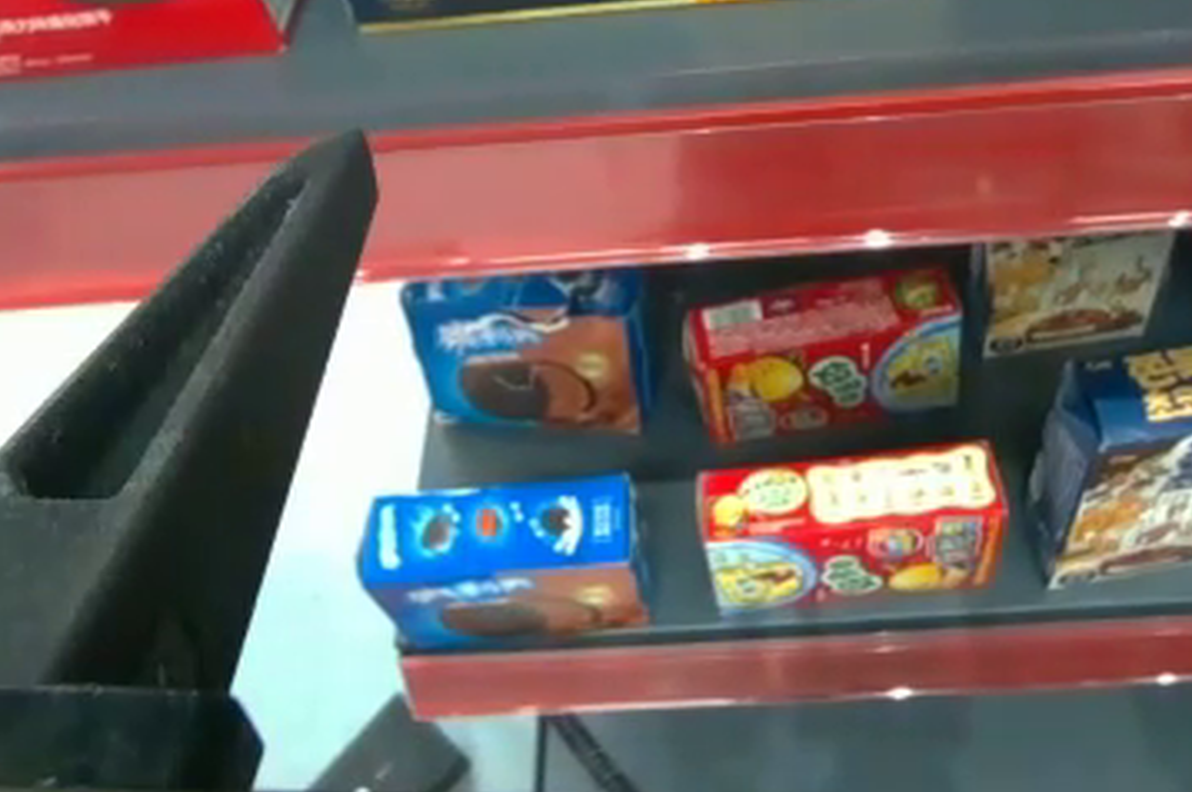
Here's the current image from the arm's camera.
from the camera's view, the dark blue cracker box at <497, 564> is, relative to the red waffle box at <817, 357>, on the left.
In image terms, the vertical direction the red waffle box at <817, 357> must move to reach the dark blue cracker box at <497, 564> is down.
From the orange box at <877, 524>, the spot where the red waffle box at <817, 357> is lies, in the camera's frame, 1 in to the left, 3 in up and 2 in forward.
